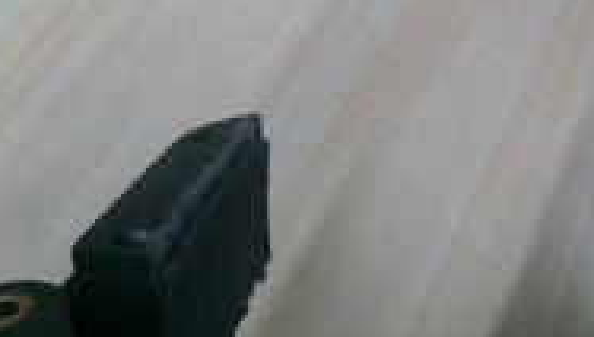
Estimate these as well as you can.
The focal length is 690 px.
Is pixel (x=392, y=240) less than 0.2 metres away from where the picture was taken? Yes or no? yes
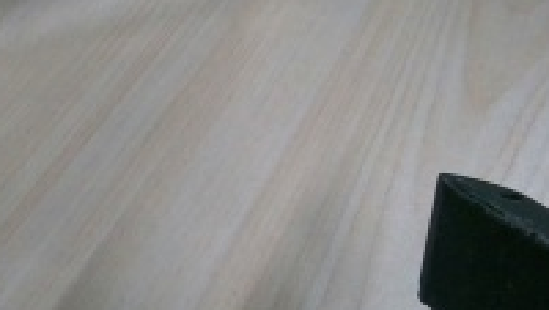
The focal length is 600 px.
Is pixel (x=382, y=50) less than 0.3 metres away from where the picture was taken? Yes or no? yes
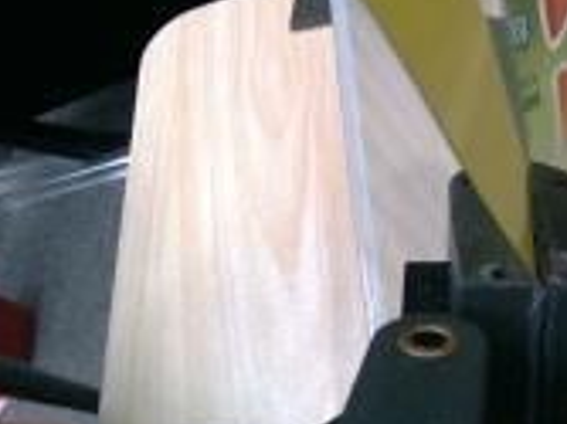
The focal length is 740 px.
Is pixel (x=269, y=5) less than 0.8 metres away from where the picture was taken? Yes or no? yes
